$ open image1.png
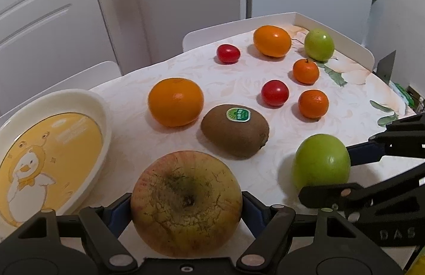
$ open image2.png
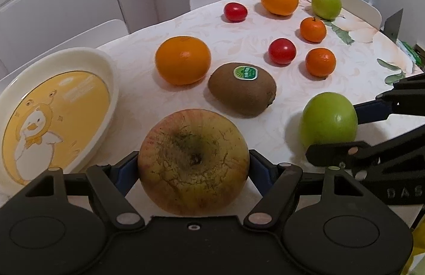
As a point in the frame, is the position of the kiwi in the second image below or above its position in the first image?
above
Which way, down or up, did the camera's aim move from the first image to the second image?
down
